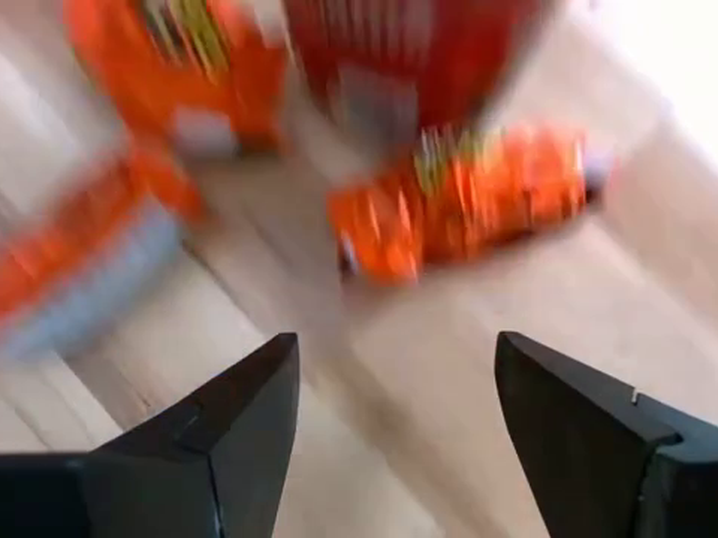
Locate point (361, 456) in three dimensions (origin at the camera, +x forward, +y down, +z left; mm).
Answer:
(128, 50, -1)

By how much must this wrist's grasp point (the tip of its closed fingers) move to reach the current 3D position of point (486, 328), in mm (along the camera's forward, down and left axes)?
(24, -2, -24)

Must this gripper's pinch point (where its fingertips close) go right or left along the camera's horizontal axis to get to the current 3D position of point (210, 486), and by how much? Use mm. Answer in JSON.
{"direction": "left", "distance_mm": 28}

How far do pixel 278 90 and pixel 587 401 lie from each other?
0.105 meters

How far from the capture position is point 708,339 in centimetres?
13.1

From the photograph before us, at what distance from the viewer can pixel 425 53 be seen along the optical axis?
0.316 feet

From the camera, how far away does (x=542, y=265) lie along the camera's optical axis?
0.446 ft

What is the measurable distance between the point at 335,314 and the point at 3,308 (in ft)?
0.273

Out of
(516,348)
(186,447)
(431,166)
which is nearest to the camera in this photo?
(186,447)

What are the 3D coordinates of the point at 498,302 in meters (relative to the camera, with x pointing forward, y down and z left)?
(0.134, 0.009, -0.039)

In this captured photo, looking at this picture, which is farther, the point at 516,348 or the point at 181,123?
the point at 181,123

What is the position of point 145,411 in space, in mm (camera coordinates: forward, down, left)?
(132, 39, 58)

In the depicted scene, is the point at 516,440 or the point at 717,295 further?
the point at 717,295

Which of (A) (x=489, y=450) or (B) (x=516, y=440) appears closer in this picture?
(B) (x=516, y=440)

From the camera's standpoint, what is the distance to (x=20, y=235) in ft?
0.464

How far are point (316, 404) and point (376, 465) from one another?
0.88 inches

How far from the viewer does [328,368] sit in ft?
0.435

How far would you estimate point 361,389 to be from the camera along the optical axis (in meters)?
0.131

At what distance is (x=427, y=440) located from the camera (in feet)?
0.422

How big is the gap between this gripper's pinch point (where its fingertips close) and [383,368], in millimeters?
25

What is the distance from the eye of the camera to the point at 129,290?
126 mm

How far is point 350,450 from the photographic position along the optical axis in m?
0.129

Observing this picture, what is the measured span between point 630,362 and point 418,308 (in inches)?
2.33

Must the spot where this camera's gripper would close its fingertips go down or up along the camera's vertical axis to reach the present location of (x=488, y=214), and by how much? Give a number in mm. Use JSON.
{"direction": "up", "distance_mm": 32}

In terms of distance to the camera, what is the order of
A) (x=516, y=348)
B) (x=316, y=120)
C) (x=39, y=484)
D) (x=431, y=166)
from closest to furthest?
(x=39, y=484) → (x=516, y=348) → (x=431, y=166) → (x=316, y=120)

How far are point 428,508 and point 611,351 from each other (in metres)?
0.064

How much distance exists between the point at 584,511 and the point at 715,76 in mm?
140
